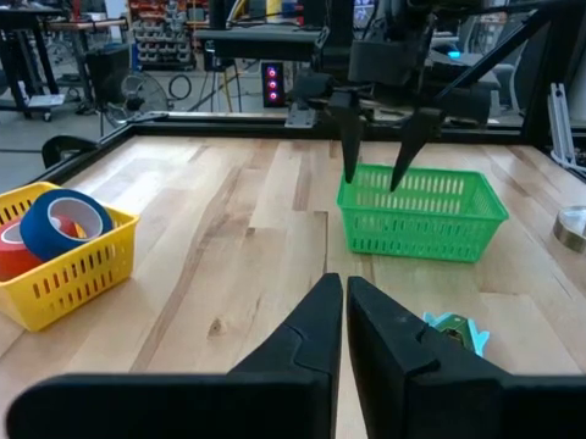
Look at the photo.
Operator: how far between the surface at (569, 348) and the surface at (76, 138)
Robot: 0.651m.
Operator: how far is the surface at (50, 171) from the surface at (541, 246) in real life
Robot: 0.603m.
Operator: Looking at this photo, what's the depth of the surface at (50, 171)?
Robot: 0.534m.
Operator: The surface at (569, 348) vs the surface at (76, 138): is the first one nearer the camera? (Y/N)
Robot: Y.
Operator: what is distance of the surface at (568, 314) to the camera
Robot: 0.306m.
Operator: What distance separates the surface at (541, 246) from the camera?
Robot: 0.399m.
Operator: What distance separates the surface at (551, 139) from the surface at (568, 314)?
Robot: 0.503m.
